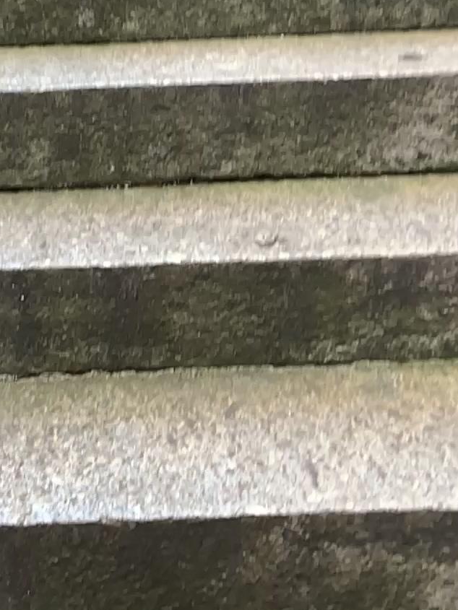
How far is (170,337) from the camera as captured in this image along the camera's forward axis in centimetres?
156

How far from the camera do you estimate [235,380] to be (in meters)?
1.55

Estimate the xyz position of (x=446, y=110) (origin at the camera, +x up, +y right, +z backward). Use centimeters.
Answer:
(30, 34, -177)

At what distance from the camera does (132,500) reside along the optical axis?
1.32 meters

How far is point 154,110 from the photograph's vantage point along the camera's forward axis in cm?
175

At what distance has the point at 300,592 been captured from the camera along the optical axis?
135 cm

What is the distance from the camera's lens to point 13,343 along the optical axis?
156 cm

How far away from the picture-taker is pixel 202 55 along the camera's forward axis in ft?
6.16

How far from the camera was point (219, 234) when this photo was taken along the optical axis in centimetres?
162

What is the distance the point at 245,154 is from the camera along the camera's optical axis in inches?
69.3
